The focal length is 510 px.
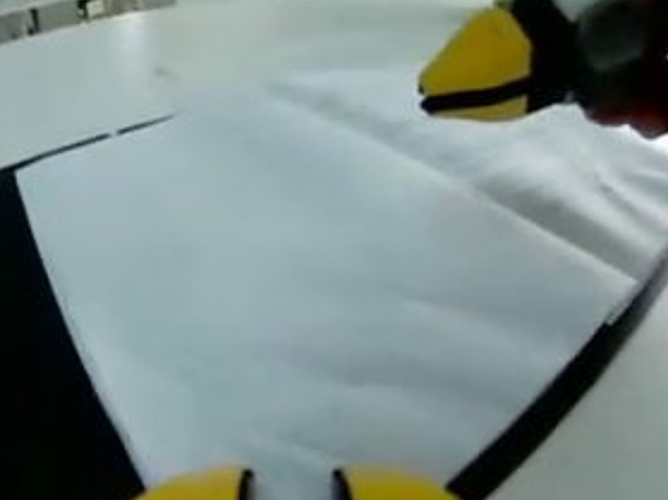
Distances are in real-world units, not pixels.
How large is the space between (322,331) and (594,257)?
122 mm

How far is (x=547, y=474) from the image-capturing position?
12.5 cm

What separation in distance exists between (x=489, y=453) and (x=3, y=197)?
0.280 meters

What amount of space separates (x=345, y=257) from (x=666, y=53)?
167mm

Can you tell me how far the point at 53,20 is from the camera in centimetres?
381.9

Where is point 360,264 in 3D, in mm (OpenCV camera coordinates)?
(10, 6, 197)

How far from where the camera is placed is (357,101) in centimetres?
34.0

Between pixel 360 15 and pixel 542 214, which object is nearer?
pixel 542 214

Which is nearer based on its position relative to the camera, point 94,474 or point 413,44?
point 94,474

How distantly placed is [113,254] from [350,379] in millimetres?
119

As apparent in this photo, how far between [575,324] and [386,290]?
0.235 ft

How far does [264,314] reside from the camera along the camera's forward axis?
175 millimetres

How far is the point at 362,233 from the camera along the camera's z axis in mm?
214

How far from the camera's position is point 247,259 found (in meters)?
0.200

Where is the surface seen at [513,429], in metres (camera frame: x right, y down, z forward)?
(0.054, 0.053, 0.137)

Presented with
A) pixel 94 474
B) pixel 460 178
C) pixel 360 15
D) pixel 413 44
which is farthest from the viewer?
pixel 360 15

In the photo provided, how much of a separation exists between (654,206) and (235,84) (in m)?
0.343

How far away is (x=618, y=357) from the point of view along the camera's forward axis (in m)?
0.162

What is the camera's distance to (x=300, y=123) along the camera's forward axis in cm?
31.0

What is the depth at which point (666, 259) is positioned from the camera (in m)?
0.215

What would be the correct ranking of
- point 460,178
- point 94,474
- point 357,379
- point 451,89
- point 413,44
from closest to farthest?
point 94,474 → point 357,379 → point 451,89 → point 460,178 → point 413,44

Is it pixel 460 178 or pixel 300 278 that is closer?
pixel 300 278

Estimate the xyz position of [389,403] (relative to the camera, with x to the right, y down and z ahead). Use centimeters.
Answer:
(1.7, 4.5, 14.4)
